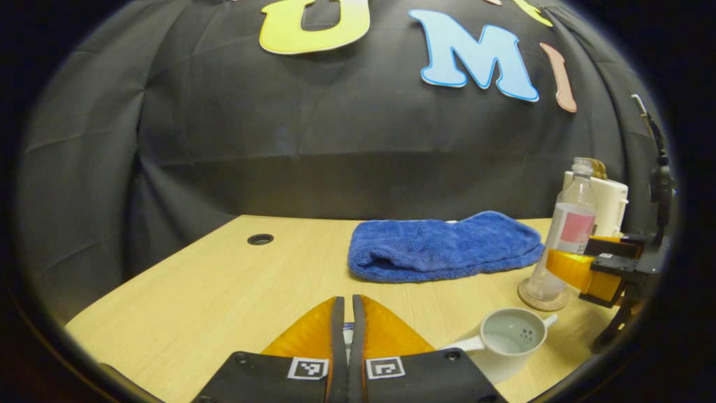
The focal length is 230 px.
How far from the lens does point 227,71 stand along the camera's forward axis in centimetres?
44.6

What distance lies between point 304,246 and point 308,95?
39.9 centimetres

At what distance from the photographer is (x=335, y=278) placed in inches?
12.12

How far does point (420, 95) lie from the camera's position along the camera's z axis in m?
0.46

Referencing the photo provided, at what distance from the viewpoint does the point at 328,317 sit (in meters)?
0.10

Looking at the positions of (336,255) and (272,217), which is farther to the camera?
(272,217)

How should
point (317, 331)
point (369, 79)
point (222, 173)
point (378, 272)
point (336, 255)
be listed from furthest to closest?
point (222, 173) → point (369, 79) → point (336, 255) → point (378, 272) → point (317, 331)

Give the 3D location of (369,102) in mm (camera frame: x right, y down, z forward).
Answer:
(30, -262, 473)

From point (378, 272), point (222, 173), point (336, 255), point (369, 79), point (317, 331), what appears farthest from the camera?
point (222, 173)

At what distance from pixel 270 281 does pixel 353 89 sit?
1.593 feet

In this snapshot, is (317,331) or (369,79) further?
(369,79)

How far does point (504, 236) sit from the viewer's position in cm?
33.8

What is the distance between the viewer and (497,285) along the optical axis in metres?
0.25

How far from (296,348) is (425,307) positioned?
21.2cm

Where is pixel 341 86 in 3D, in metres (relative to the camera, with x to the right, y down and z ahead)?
(-0.036, -0.311, 0.465)

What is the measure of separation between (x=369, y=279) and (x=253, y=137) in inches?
18.82

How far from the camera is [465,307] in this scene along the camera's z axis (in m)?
0.22

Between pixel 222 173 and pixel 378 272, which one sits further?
pixel 222 173

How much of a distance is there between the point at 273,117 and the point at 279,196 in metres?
0.23

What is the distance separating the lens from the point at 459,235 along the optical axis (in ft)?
1.20

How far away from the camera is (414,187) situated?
1.725ft

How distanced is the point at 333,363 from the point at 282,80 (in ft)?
1.99

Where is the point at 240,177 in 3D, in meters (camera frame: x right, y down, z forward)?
(-0.324, -0.075, 0.549)
